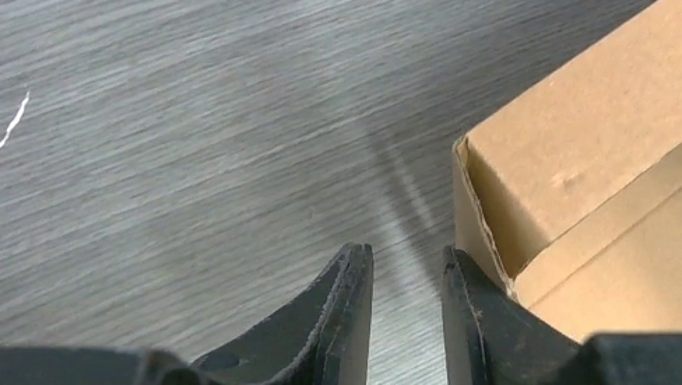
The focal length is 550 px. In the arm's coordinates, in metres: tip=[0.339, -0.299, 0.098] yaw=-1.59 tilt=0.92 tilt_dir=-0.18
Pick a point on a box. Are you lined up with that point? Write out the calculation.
Box: pixel (665, 188)
Where the gripper would land, going straight down: (365, 241)
Offset right in the image ≈ 0.133 m
Offset up in the image ≈ 0.023 m
Image right, in the arm's axes = (cos(yaw), sin(yaw)) = (cos(-1.59), sin(-1.59)) = (-0.019, -1.000)
Image up, in the arm's axes = (-sin(yaw), cos(yaw)) = (1.000, -0.019)
Move = offset right × image right + offset up × image up = 0.133 × (-0.019, -1.000) + 0.023 × (1.000, -0.019) = (0.020, -0.133) m
Goal = tip + move = (0.339, -0.299) + (0.020, -0.133) = (0.359, -0.432) m
Length of the move = √(0.020² + (-0.133)²) = 0.134 m
Lined up (within 0.02 m)? 0.134 ≥ 0.02, so no
